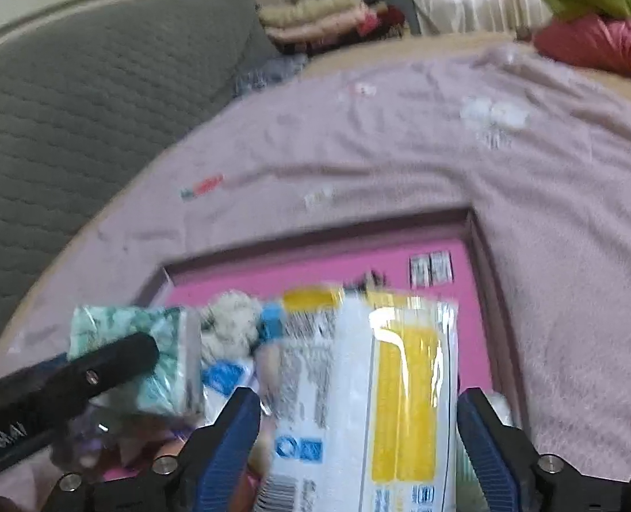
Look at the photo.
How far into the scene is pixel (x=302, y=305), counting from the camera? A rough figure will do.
14 centimetres
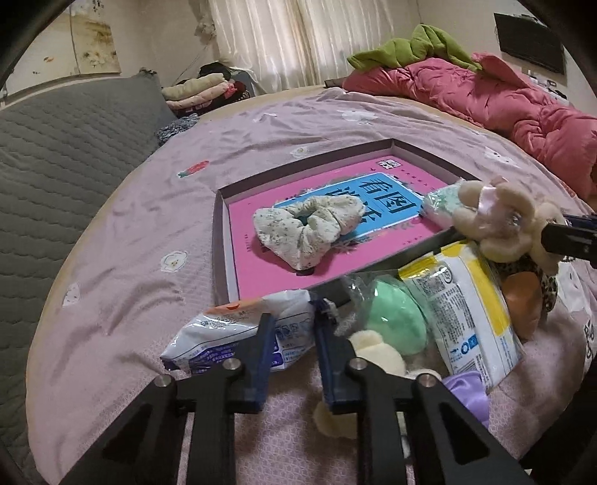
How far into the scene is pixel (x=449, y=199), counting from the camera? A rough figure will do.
18 centimetres
